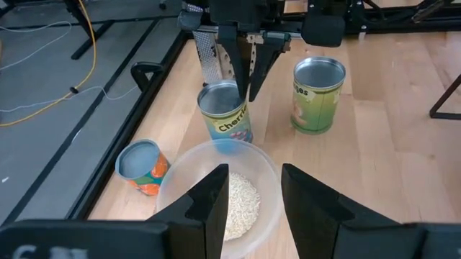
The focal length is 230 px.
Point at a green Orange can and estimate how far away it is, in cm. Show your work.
Pixel: (141, 162)
Edges: (130, 184), (158, 147)
Size in pixels = √((158 − 130)² + (184 − 147)²) = 46 px
Actual size ≈ 6.1 cm
Distance from the camera = focal length × actual size / size in pixels = 230 × 6.1 / 46 = 30.5 cm
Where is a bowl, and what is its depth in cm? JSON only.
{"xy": [233, 152], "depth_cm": 32.9}
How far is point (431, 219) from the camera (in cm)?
27.1
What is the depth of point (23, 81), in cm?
233.7
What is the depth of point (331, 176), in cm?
32.3
